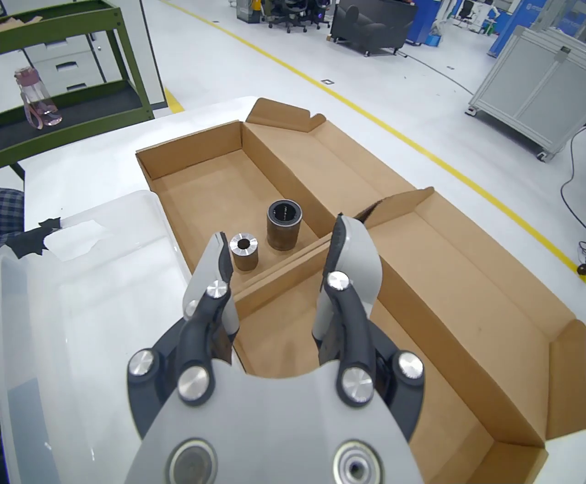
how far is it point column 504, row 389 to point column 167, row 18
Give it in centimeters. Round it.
536
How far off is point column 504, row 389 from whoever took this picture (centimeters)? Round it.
21
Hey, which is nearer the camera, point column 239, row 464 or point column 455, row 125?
point column 239, row 464
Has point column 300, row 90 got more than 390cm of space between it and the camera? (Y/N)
N
